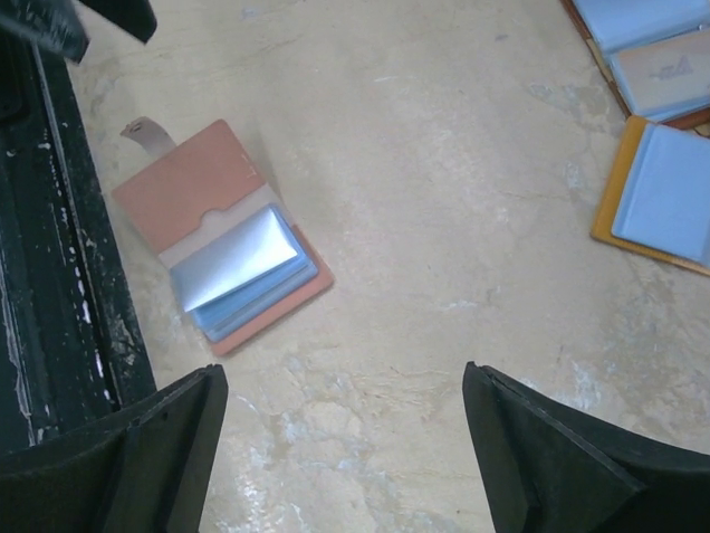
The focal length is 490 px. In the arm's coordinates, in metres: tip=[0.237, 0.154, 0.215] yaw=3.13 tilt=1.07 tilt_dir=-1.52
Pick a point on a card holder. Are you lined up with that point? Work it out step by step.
Card holder: at (709, 209)
Going straight down, the gripper lands at: (380, 416)
Offset right in the picture: about 0.241 m
Offset up in the picture: about 0.137 m
Picture right, in the arm's axes = (cos(yaw), sin(yaw)) = (cos(3.13), sin(3.13)) = (-1.000, 0.012)
Picture up, in the arm's axes = (-sin(yaw), cos(yaw)) = (-0.012, -1.000)
Move = offset right * picture right + offset up * picture up = 0.241 * (-1.000, 0.012) + 0.137 * (-0.012, -1.000) = (-0.243, -0.134) m
Target = tip + move = (0.237, 0.154) + (-0.243, -0.134) = (-0.006, 0.020) m
Distance to move = sqrt((-0.243)^2 + (-0.134)^2) = 0.277 m
Lined up (within 0.02 m)? 0.277 >= 0.02, so no
